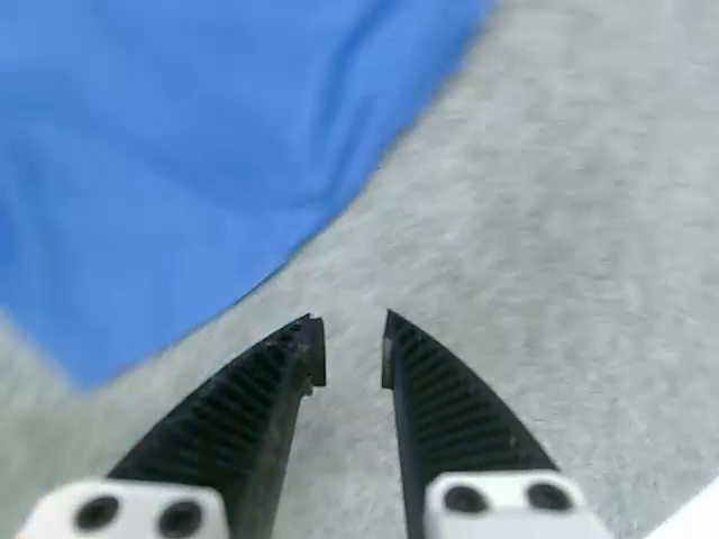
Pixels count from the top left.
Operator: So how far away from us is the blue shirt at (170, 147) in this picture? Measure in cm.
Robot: 20.1 cm
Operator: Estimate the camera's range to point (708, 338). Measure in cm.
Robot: 33.1 cm
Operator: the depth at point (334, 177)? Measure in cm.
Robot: 22.3 cm
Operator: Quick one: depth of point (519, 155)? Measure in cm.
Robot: 24.5 cm
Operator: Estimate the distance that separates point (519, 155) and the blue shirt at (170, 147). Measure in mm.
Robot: 158 mm
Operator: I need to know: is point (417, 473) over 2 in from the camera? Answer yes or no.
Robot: yes
